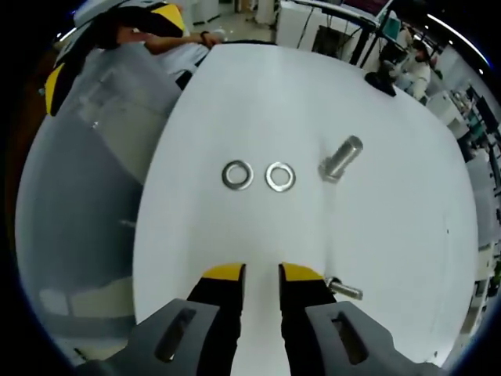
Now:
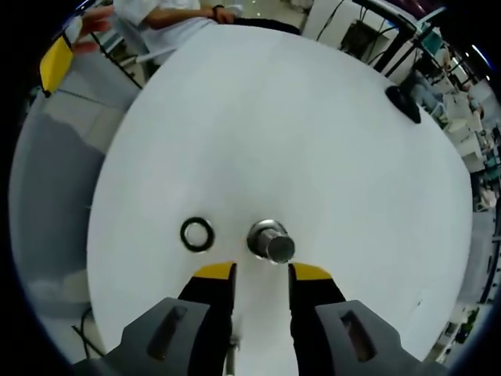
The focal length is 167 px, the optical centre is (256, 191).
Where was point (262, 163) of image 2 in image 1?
[309, 126]
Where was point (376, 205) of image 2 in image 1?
[385, 148]
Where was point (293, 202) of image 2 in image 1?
[337, 147]
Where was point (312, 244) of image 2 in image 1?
[358, 173]
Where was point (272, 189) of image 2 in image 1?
[321, 140]
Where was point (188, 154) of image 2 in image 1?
[254, 125]
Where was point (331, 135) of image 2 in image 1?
[342, 109]
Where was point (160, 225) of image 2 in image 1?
[243, 177]
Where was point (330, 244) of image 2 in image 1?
[369, 172]
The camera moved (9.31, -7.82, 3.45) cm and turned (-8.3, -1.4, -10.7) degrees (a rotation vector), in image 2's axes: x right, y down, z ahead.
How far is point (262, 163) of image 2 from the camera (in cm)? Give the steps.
Match in image 1: (309, 126)
Lens distortion: too large to triangulate
Depth: about 16.5 cm
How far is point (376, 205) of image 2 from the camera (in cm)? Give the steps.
Match in image 1: (385, 148)
Lens distortion: too large to triangulate
Depth: about 16.6 cm
